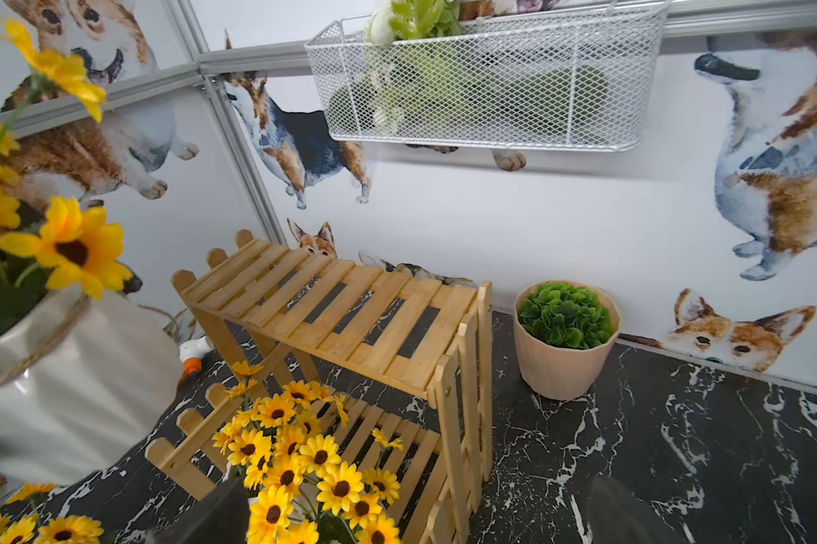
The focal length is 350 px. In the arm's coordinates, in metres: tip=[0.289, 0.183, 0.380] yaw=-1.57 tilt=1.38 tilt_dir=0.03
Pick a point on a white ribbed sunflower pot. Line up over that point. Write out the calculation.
White ribbed sunflower pot: pixel (83, 405)
Where the gripper would land: below the picture
Gap right in the picture ~ -0.167 m
Gap up in the picture ~ 0.057 m
Picture right, in the arm's axes = (cos(yaw), sin(yaw)) = (cos(-1.57), sin(-1.57)) = (0.001, -1.000)
Picture up, in the arm's axes = (-sin(yaw), cos(yaw)) = (1.000, 0.001)
Move = gap right * picture right + gap up * picture up = -0.167 * (0.001, -1.000) + 0.057 * (1.000, 0.001) = (0.057, 0.167) m
Goal = tip + move = (0.289, 0.183) + (0.057, 0.167) = (0.346, 0.350) m
Length of the move = sqrt(0.057**2 + 0.167**2) = 0.176 m
Already lined up (within 0.02 m)? 0.176 >= 0.02, so no
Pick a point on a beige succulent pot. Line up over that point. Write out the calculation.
Beige succulent pot: pixel (560, 373)
Where the gripper would land: below the picture
Gap right in the picture ~ 0.145 m
Gap up in the picture ~ 0.267 m
Picture right, in the arm's axes = (cos(yaw), sin(yaw)) = (cos(-1.57), sin(-1.57)) = (0.001, -1.000)
Picture up, in the arm's axes = (-sin(yaw), cos(yaw)) = (1.000, 0.001)
Move = gap right * picture right + gap up * picture up = 0.145 * (0.001, -1.000) + 0.267 * (1.000, 0.001) = (0.267, -0.145) m
Goal = tip + move = (0.289, 0.183) + (0.267, -0.145) = (0.556, 0.038) m
Length of the move = sqrt(0.267**2 + (-0.145)**2) = 0.304 m
Already lined up (within 0.02 m)? 0.304 >= 0.02, so no
